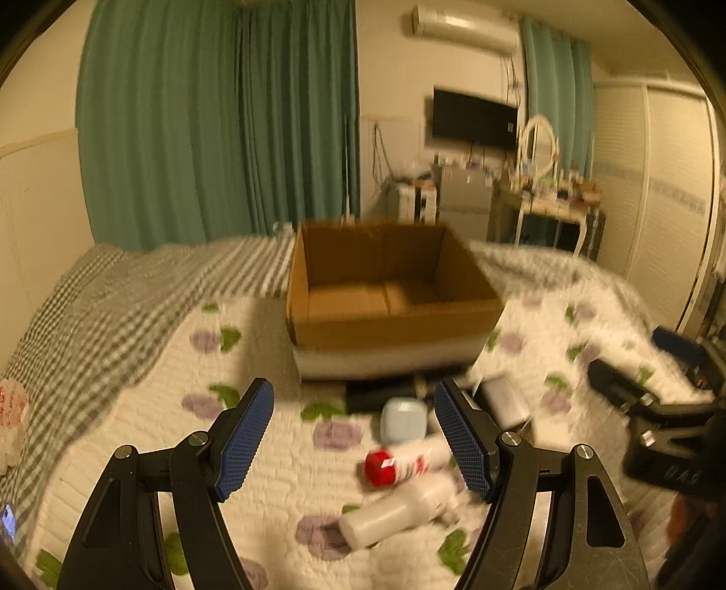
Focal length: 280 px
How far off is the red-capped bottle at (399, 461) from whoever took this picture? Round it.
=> 21 cm
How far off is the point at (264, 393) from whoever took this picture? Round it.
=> 11 cm
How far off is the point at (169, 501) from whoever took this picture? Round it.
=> 16 cm
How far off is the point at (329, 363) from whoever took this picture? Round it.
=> 27 cm
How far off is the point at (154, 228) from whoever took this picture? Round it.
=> 102 cm
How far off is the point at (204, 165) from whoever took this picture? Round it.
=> 134 cm
